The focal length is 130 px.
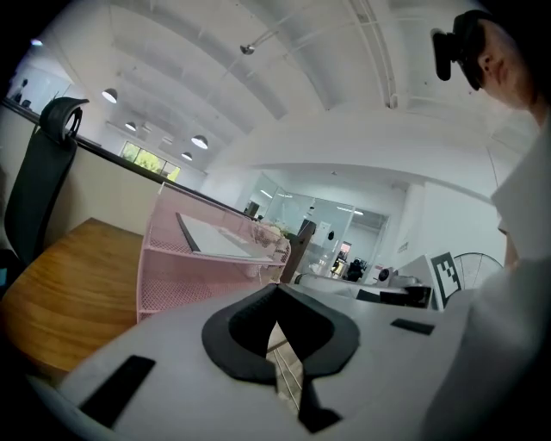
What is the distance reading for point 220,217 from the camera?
46.0 cm

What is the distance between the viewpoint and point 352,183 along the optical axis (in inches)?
127.91

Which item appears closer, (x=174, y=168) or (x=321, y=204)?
(x=321, y=204)

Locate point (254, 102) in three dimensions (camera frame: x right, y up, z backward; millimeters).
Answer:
(-567, 2985, -2601)

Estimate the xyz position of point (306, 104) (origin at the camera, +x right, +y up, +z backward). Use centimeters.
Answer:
(63.3, 249.9, -223.8)

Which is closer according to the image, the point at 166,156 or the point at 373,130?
the point at 373,130

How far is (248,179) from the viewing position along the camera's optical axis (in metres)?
3.560

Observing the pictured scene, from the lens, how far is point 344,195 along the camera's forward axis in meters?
3.342

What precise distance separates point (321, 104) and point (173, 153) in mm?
5826

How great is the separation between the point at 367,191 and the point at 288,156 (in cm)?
229.5

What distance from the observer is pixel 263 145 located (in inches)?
118.34

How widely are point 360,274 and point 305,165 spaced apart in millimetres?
4675

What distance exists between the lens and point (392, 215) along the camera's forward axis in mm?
2490

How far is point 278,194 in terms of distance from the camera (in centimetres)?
450.2

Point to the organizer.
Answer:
(171, 276)

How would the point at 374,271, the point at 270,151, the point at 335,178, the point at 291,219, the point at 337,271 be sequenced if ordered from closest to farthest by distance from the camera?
the point at 374,271 < the point at 270,151 < the point at 335,178 < the point at 291,219 < the point at 337,271

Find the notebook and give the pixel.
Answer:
(215, 241)

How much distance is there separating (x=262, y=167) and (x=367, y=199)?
2789mm

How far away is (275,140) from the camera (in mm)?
2732
